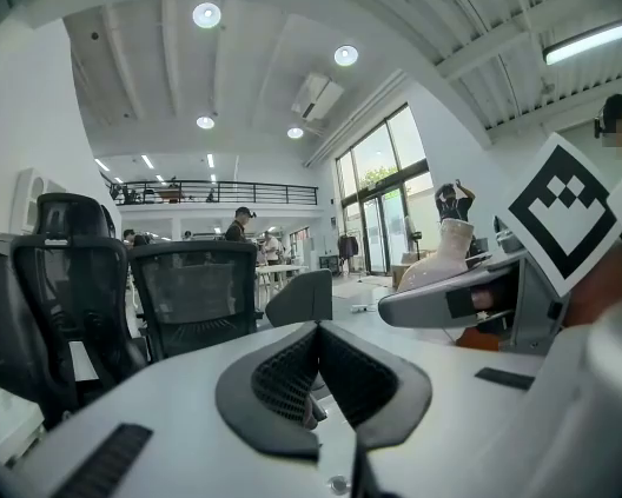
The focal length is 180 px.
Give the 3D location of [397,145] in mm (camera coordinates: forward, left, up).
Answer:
(3800, -2199, 2608)

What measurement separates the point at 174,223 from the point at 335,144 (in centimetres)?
539.0

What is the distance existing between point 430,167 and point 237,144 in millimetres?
5331

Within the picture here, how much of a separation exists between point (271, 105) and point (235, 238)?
4341 mm

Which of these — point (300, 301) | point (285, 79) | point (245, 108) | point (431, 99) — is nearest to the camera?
point (300, 301)

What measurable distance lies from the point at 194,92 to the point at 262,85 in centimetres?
178.9

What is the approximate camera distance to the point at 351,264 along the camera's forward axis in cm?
558.3

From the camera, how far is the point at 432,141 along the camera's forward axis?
284.2 cm

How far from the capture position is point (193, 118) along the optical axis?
3.85m

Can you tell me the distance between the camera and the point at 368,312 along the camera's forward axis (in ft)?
7.57

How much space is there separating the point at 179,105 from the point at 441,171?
21.518 ft

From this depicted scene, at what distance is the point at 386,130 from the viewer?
12.899ft

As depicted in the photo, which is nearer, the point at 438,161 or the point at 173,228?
the point at 438,161

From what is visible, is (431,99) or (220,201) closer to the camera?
(431,99)

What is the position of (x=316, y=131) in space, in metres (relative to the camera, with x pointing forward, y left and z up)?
(4.995, -0.164, 3.769)

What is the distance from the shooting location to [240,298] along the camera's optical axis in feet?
2.40

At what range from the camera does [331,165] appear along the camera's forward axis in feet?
18.61

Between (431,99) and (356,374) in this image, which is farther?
(431,99)

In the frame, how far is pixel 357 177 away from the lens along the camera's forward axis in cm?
512.9

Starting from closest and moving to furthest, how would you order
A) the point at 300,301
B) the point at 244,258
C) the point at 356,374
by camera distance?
the point at 356,374
the point at 244,258
the point at 300,301

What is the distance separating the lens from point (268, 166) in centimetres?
547.9

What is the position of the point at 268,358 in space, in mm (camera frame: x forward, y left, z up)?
(69, 18, -47)

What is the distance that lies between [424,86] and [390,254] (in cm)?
384.6
